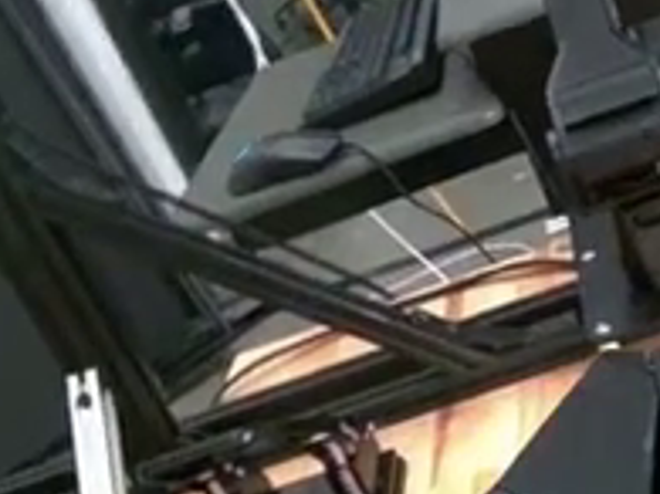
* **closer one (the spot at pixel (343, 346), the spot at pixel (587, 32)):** spot at pixel (587, 32)
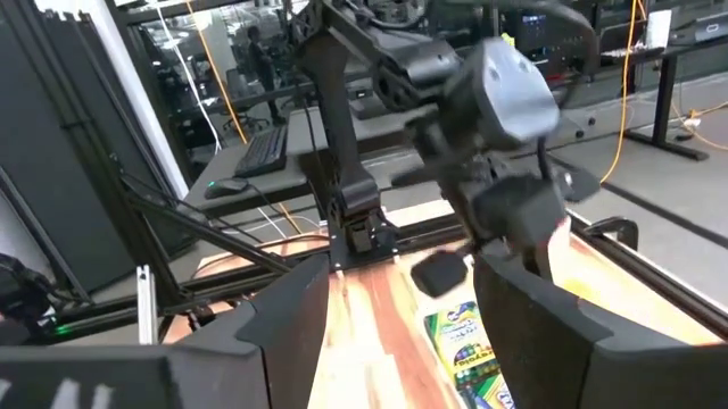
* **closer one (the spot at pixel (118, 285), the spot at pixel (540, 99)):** spot at pixel (540, 99)
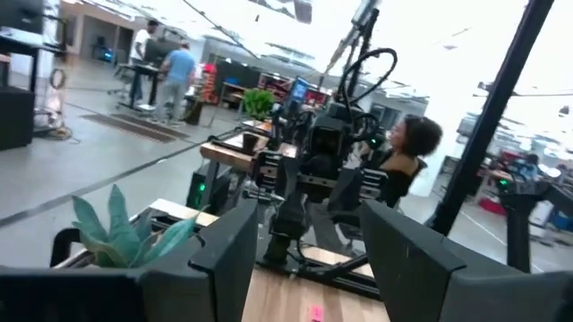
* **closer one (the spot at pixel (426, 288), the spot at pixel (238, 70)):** spot at pixel (426, 288)
